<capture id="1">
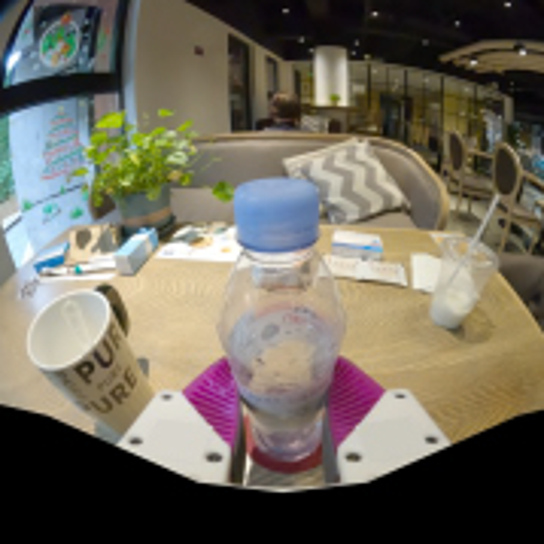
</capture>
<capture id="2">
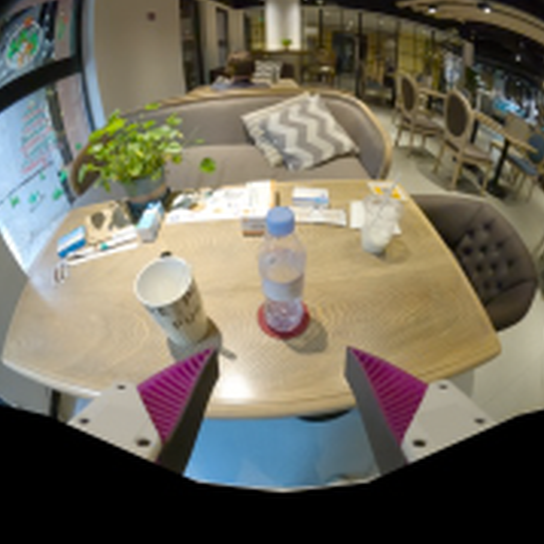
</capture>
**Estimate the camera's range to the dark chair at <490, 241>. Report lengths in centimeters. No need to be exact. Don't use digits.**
seventy-three centimetres

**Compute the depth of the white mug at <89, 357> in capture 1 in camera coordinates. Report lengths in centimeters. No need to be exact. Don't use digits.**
fourteen centimetres

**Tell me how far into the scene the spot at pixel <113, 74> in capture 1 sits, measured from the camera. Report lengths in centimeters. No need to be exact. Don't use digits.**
one hundred twenty-one centimetres

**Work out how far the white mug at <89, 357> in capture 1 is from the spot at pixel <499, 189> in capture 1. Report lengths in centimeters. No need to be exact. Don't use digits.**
two hundred sixty-four centimetres

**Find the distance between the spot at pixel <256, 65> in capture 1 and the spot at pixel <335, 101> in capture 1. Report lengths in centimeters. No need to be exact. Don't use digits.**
one hundred sixty-four centimetres

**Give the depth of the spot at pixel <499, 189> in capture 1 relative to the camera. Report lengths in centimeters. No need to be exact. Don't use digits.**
one hundred fifty-six centimetres

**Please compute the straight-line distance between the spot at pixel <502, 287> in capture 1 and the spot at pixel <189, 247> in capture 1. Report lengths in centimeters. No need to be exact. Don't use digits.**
sixty-three centimetres

